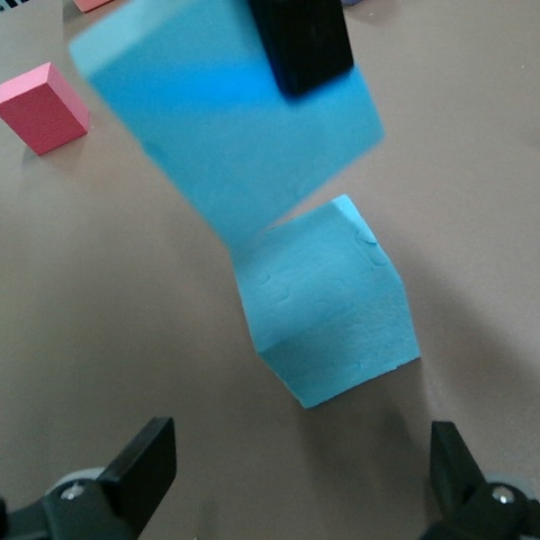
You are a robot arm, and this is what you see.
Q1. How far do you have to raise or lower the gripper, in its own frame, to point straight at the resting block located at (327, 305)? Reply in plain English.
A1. In the tool frame, the vertical correction needed to align with the resting block located at (327, 305) is 47 mm up.

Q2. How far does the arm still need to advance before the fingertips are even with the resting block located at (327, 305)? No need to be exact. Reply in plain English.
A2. The resting block located at (327, 305): 6 mm.

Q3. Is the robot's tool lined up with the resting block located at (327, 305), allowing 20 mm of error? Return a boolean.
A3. false

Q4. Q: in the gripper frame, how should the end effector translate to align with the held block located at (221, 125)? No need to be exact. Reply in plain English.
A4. The offset is 26 mm to the left and 109 mm up.

